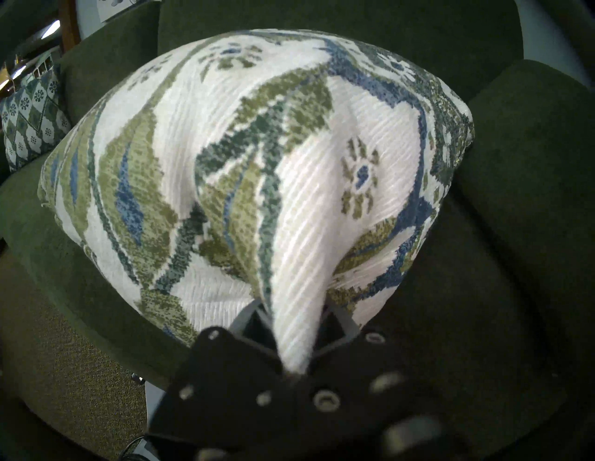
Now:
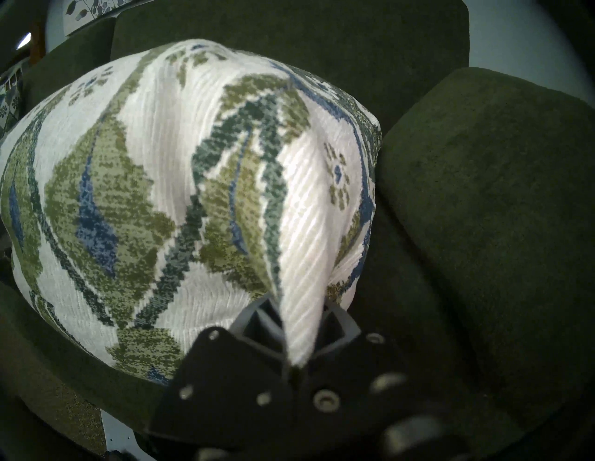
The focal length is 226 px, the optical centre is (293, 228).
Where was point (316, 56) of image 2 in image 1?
[378, 38]
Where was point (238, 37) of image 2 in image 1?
[295, 20]
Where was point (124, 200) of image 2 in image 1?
moved
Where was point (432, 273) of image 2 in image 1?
[511, 263]
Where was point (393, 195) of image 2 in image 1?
[469, 183]
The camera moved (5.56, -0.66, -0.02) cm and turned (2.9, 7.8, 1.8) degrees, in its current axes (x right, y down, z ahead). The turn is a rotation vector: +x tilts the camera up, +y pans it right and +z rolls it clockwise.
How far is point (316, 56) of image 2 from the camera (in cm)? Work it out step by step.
Match in image 1: (378, 38)
Lens distortion: too large to triangulate
Depth: about 43.9 cm
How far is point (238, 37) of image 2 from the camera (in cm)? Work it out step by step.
Match in image 1: (295, 20)
Lens distortion: too large to triangulate
Depth: about 45.6 cm
